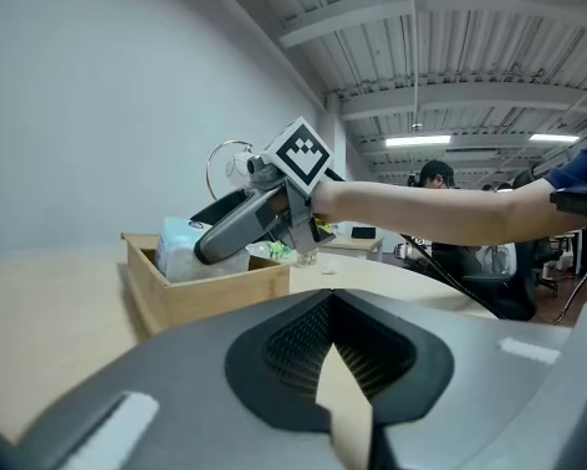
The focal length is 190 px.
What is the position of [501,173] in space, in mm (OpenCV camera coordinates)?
(5766, -1471, 3107)

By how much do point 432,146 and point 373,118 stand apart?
1666 millimetres

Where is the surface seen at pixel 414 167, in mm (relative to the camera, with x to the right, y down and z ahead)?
(2971, -1612, 3795)

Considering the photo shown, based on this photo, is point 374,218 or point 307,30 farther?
point 307,30

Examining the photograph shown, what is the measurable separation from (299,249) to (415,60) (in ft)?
7.561

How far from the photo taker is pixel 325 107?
2.449m

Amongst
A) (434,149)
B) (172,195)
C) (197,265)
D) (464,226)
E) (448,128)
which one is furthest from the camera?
(434,149)

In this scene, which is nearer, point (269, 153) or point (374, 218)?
point (269, 153)

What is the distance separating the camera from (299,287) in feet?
1.163

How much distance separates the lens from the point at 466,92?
57.29 inches

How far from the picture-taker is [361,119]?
9.740 ft

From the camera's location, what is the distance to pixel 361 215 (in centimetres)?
22.9

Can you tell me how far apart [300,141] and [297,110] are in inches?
92.44

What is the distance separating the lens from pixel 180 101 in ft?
3.229

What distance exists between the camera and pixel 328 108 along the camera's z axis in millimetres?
2467

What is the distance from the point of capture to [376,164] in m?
4.285

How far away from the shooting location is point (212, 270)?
0.158 meters

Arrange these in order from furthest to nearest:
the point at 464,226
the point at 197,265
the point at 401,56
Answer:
the point at 401,56 → the point at 464,226 → the point at 197,265

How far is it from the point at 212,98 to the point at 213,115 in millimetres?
127

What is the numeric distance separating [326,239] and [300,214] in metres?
0.069

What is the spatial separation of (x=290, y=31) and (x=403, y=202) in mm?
2301

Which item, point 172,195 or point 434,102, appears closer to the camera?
point 172,195

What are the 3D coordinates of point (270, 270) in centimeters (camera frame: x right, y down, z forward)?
(-2.2, 3.4, 18.2)
